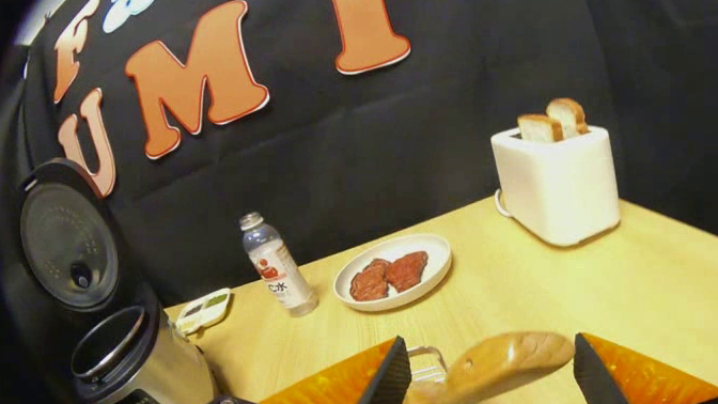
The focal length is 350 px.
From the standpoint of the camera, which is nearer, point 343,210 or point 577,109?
point 577,109

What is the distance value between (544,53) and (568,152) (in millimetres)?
474

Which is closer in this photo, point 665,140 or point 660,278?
point 660,278

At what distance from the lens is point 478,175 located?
74.5 centimetres

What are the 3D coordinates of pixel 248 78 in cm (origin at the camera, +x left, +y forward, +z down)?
(26.8, 69.0, -29.4)

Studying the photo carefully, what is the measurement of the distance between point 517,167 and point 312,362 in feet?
1.368

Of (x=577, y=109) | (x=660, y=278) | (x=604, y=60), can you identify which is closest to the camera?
(x=660, y=278)

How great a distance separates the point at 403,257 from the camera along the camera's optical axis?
0.569 meters

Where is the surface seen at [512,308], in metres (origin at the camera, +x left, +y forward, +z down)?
(-0.167, 0.345, 0.142)

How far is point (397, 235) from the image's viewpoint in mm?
729

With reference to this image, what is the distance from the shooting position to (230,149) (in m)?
0.740

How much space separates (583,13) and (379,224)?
2.591 feet

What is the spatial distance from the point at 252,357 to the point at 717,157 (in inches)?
38.29

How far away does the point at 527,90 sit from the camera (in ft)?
2.208

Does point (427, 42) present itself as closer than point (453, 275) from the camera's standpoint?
No

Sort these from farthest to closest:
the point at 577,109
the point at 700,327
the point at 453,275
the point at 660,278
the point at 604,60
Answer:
the point at 604,60
the point at 453,275
the point at 577,109
the point at 660,278
the point at 700,327

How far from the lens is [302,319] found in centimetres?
54.3

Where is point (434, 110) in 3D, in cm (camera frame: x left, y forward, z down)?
(-15.5, 70.4, -22.5)

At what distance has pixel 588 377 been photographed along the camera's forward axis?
98mm

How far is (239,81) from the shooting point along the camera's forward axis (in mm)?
691

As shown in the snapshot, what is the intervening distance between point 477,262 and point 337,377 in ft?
1.343

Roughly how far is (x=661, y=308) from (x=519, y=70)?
2.142 ft

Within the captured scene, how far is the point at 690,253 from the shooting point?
0.244 m
